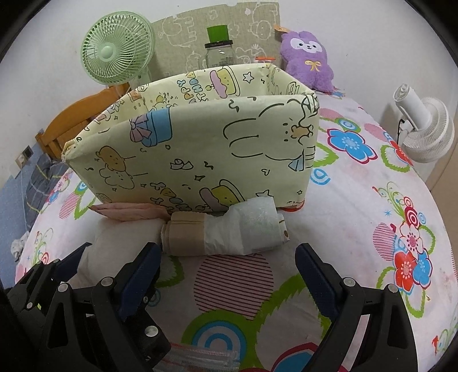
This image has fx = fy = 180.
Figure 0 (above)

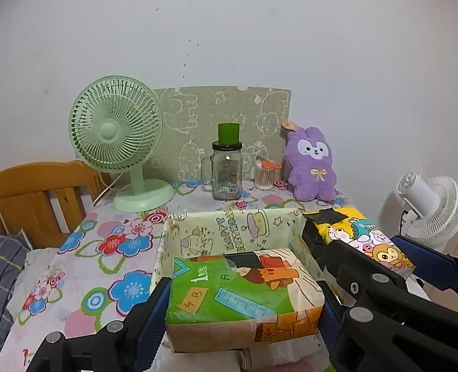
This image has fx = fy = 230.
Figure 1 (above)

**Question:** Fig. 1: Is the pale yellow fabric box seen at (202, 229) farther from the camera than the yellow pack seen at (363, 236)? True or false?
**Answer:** True.

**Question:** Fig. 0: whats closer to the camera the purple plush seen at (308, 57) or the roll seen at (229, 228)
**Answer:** The roll.

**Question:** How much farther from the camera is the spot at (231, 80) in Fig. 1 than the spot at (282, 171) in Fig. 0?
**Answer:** 0.486 m.

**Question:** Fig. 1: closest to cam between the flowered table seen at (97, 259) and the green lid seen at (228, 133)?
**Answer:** The flowered table.

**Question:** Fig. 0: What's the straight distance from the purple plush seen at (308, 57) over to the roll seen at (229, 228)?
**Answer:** About 0.461 m.

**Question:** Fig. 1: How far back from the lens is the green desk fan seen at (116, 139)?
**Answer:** About 0.416 m.

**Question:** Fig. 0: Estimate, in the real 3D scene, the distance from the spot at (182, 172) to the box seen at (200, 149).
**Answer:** About 0.023 m.

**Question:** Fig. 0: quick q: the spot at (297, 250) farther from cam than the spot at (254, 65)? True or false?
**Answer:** False.

